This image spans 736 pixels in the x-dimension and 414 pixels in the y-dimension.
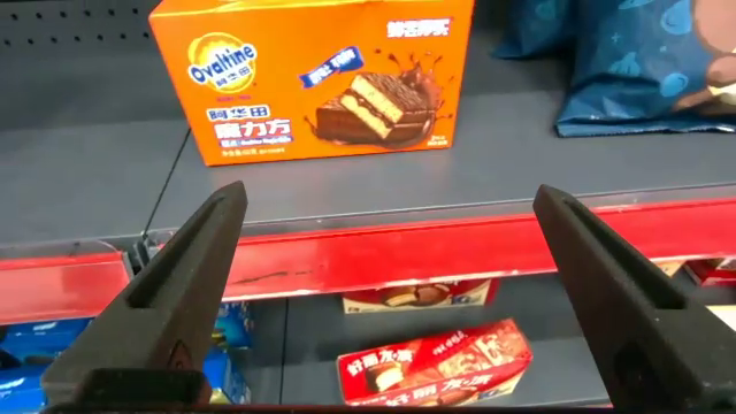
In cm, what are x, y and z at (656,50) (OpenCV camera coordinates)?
(18.2, -9.9, 23.7)

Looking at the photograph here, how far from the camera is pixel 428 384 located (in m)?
0.45

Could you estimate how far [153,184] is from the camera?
251 millimetres

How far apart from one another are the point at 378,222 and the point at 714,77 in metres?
0.23

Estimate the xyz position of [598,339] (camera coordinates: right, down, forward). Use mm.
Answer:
(55, 32, 89)

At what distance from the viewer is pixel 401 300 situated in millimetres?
609

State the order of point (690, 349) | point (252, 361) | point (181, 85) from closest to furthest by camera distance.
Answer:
point (690, 349) → point (181, 85) → point (252, 361)

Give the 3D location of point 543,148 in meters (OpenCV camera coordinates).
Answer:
(0.122, -0.039, 0.261)

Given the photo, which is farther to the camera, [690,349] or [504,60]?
[504,60]

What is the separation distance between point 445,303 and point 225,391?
34.9cm

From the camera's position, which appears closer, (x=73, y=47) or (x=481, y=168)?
(x=481, y=168)

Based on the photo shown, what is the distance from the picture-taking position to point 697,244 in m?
0.23

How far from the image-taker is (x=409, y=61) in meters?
0.22

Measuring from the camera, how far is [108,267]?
0.710 feet

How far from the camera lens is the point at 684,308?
7.5 centimetres

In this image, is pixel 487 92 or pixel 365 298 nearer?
pixel 487 92

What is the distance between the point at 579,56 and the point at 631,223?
0.14 metres

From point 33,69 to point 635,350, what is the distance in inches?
21.47

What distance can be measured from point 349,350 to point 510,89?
44.0 cm

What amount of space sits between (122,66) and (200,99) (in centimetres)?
24.5

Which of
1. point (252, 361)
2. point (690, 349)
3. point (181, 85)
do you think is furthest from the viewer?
point (252, 361)

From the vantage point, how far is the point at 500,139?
0.27m

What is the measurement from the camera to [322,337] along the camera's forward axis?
0.60 meters
